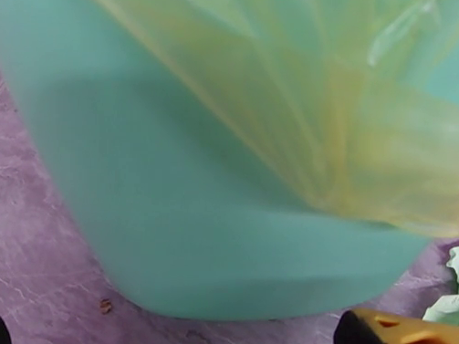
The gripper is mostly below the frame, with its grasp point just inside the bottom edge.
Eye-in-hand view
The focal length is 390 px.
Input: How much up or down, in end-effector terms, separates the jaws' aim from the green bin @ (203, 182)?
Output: 0.033 m up
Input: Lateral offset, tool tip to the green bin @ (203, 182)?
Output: 0.005 m right
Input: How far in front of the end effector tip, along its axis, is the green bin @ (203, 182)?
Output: 0.022 m
